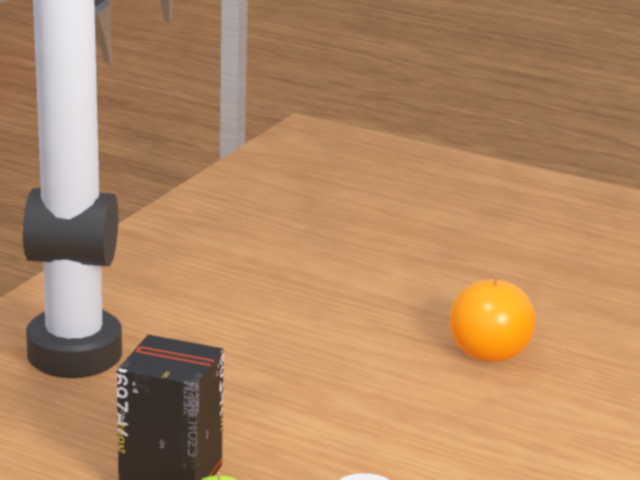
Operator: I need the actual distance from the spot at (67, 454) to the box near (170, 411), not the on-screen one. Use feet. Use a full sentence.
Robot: The spot at (67, 454) and the box near (170, 411) are 0.5 ft apart.
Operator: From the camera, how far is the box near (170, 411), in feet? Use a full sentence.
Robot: The box near (170, 411) is at a depth of 4.9 ft.
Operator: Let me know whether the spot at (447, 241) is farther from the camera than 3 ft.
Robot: Yep.
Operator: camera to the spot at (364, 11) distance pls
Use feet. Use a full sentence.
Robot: The camera's distance to the spot at (364, 11) comes out to 16.8 ft.
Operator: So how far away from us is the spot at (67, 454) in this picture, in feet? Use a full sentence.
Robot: By my estimate, the spot at (67, 454) is 5.2 ft from the camera.
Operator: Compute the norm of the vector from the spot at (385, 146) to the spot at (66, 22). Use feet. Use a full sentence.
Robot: The vector from the spot at (385, 146) to the spot at (66, 22) has a length of 2.5 ft.
